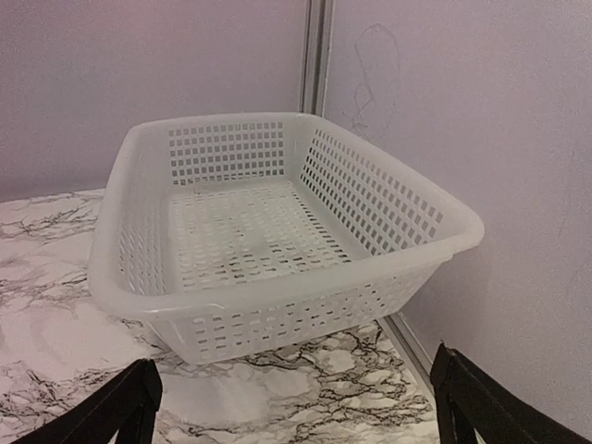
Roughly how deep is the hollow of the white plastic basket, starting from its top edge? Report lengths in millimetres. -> Approx. 105 millimeters.
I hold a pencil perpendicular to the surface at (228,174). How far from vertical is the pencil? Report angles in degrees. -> Approx. 78°.
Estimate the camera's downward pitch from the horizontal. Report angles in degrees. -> Approx. 32°.
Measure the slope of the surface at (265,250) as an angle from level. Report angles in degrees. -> Approx. 1°.
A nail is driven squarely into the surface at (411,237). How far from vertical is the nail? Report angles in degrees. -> Approx. 74°.
